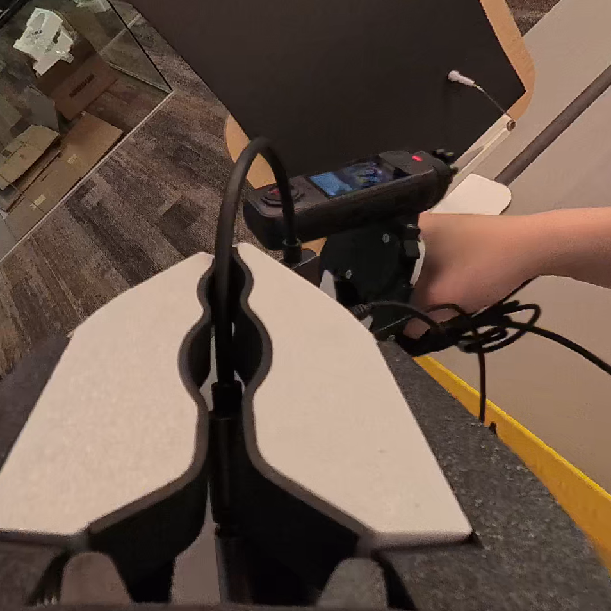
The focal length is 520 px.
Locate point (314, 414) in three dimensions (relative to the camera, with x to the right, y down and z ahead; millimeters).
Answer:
(1, 17, 82)

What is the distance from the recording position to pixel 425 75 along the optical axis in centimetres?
56.6

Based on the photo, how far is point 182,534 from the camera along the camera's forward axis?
7.2cm

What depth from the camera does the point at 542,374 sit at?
0.602 meters

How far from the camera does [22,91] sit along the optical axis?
3.937m

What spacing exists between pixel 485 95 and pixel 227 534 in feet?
1.985

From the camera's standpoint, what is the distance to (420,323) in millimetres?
349

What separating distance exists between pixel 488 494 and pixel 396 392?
2.0 centimetres

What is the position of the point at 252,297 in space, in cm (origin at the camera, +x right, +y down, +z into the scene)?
(-1.2, -0.2, 10.7)

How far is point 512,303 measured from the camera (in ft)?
1.232

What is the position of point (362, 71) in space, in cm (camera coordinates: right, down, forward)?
(5.4, -24.1, 53.7)

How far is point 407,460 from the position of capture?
77 mm

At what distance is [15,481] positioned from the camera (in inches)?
2.54

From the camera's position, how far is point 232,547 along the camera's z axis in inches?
4.35
